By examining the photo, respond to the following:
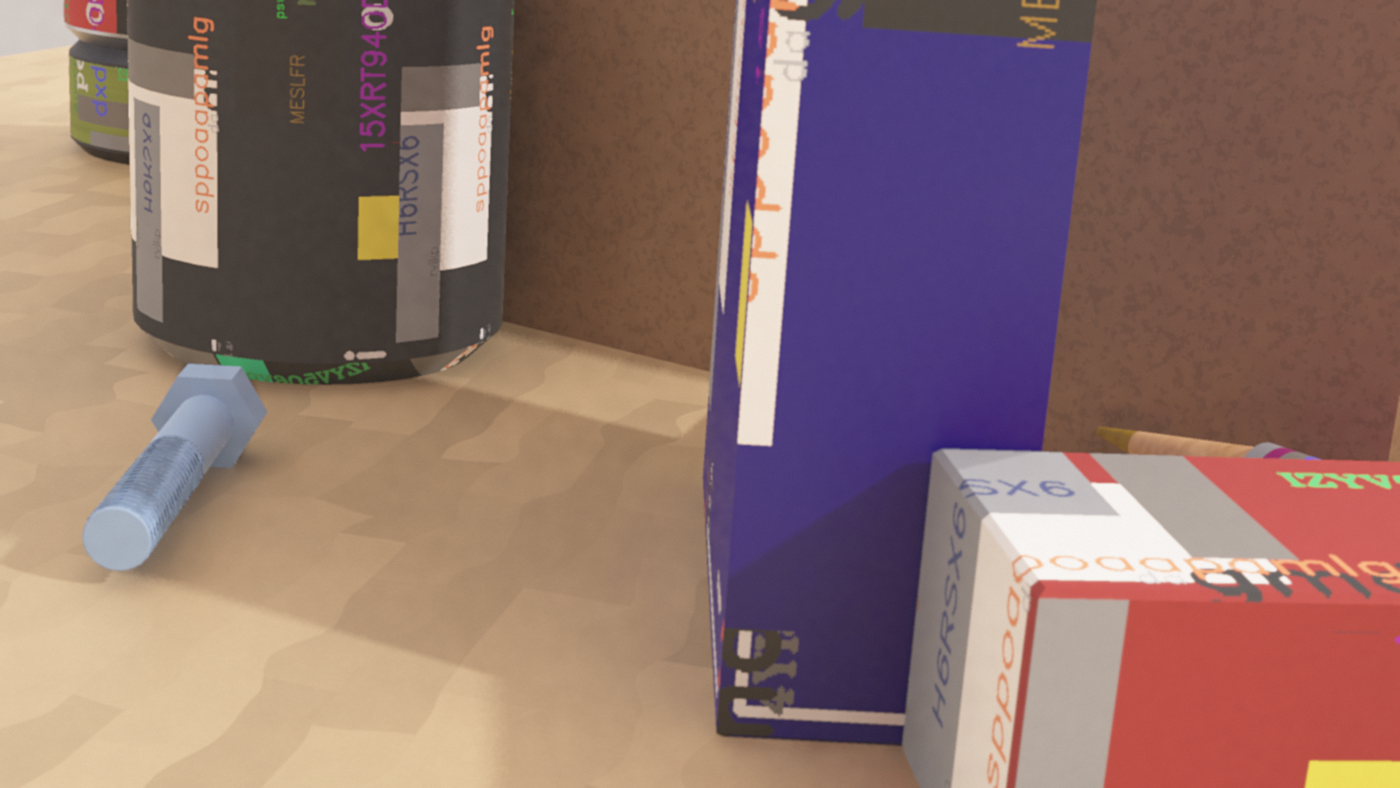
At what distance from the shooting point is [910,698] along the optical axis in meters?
0.232

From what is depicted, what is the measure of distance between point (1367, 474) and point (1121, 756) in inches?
2.32

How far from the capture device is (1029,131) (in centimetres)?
21.6

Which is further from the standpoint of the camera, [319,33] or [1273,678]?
[319,33]

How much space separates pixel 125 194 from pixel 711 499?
309 mm

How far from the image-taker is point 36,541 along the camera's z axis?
285 millimetres

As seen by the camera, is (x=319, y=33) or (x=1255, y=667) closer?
(x=1255, y=667)

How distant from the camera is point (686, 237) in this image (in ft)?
1.303

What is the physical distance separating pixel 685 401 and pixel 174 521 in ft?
0.378

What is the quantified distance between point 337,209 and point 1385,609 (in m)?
0.225

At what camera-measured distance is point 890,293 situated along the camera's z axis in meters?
0.221

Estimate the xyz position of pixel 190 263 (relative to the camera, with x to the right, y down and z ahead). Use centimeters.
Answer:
(-9.8, -2.5, 36.4)

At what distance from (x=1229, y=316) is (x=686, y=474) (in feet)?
0.327

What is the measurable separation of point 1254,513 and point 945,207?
48 mm

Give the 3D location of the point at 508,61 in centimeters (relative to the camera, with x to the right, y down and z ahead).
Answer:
(-3.8, -6.7, 38.2)

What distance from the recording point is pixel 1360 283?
32.1 cm

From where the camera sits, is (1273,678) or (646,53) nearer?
(1273,678)

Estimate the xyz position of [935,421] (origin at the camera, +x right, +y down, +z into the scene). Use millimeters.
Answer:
(28, 3, 225)

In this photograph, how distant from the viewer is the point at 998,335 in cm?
22.2

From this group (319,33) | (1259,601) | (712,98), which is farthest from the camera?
(712,98)

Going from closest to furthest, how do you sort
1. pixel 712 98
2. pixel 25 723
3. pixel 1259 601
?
pixel 1259 601
pixel 25 723
pixel 712 98

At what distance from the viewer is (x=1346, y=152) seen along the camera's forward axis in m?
0.318

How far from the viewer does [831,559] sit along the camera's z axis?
0.230 m
